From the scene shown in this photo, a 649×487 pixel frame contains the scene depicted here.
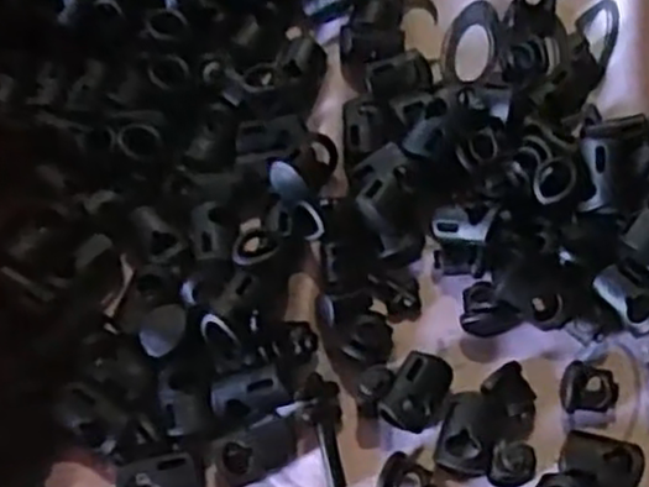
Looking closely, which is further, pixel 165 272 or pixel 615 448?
pixel 165 272

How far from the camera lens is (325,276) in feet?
0.784

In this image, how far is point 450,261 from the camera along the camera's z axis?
0.236 m

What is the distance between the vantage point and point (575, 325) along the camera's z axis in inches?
8.86

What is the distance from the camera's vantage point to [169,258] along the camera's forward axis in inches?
9.59

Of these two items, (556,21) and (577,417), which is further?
(556,21)

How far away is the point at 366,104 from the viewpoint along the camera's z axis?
0.849 ft

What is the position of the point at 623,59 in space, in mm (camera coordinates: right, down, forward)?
(92, -57, 262)

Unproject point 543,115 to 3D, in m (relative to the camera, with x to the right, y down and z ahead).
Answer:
(0.064, -0.038, 0.252)

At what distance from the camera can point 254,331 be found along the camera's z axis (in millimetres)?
226

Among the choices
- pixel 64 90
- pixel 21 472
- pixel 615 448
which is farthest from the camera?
pixel 64 90

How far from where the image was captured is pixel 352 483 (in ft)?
0.719

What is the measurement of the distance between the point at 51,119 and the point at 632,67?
0.571 ft

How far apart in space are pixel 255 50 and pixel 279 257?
0.074 metres

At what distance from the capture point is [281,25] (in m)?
0.283

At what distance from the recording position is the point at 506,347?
0.230m

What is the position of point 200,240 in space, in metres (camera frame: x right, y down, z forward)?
(-0.033, -0.001, 0.243)

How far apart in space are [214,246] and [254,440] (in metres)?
0.055

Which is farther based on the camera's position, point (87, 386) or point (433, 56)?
point (433, 56)

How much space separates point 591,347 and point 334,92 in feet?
0.357

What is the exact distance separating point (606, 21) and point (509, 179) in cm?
7.3

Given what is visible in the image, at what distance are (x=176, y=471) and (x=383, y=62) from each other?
13.0cm

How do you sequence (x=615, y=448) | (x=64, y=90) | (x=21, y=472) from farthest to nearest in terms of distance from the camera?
1. (x=64, y=90)
2. (x=21, y=472)
3. (x=615, y=448)
